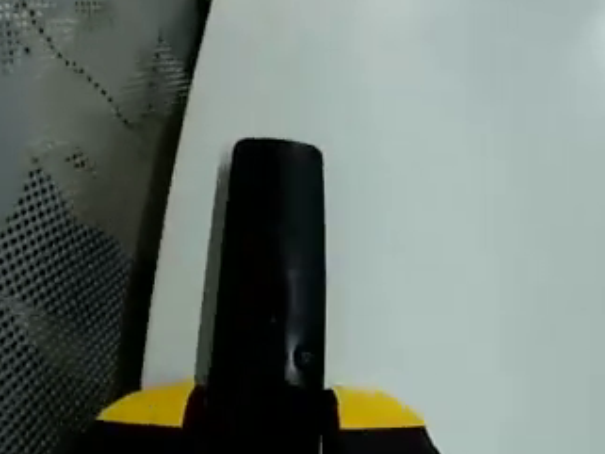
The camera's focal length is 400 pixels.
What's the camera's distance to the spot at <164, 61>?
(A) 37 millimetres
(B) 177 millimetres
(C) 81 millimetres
B
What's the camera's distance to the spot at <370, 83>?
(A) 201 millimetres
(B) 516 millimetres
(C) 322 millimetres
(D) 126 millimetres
A
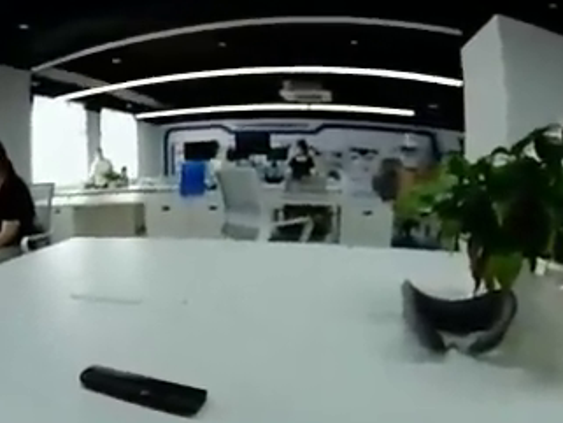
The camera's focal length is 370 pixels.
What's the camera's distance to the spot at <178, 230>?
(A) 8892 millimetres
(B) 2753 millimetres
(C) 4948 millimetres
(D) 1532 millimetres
B
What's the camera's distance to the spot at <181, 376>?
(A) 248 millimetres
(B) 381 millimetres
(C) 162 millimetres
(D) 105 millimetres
B
